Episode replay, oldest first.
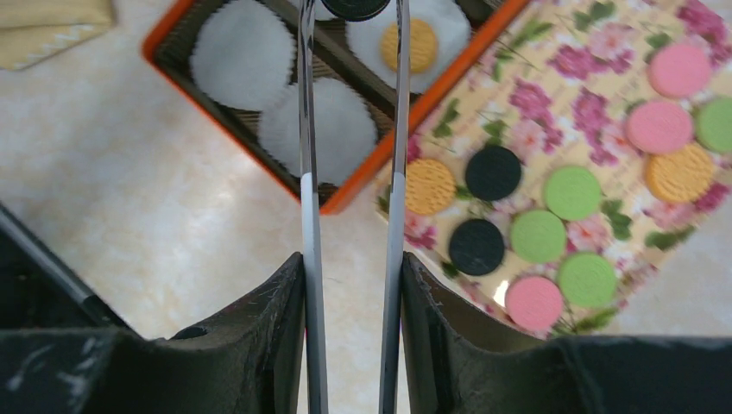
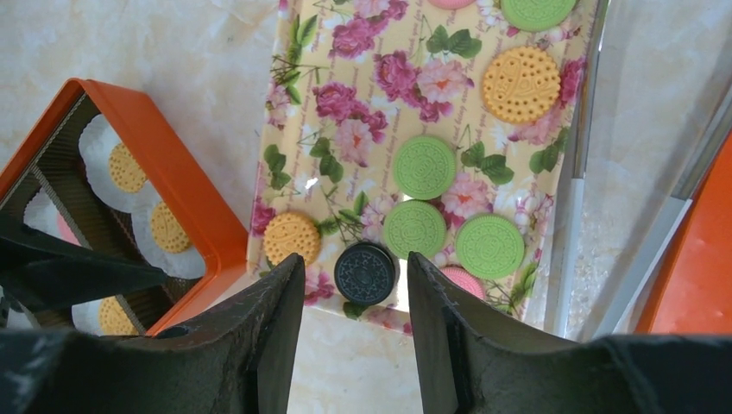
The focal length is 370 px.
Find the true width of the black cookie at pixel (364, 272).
4.9 cm
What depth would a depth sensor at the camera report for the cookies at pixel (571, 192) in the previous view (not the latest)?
30.0 cm
